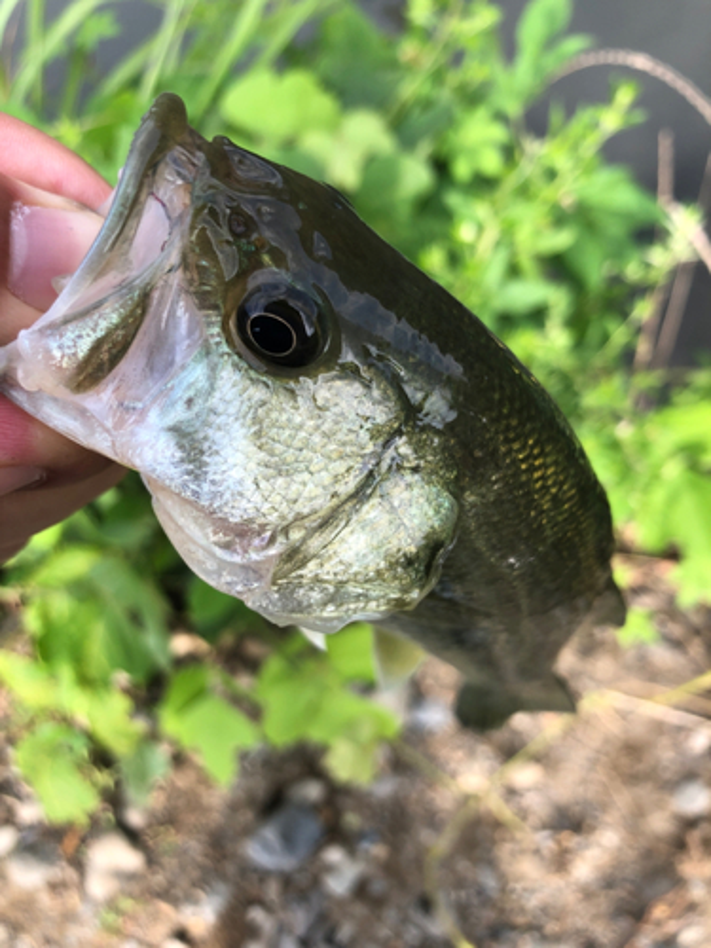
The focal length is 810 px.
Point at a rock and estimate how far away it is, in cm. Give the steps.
Position in the image: (285, 838)
Edges: (255, 863), (317, 814)
Span in pixels = sqrt((317 - 255)**2 + (863 - 814)**2) = 79 px
Real span ~ 4.2 cm
Depth = focal length * real span / span in pixels = 810 * 4.2 / 79 = 43.1 cm
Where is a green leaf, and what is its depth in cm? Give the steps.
Position in the image: (279, 105)
Edges: (220, 103), (338, 107)
Span in pixels = sqrt((338 - 220)**2 + (107 - 103)**2) = 118 px
Real span ~ 5.4 cm
Depth = focal length * real span / span in pixels = 810 * 5.4 / 118 = 37.1 cm
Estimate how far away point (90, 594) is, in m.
0.369
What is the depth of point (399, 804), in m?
0.450
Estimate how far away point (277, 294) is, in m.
0.187
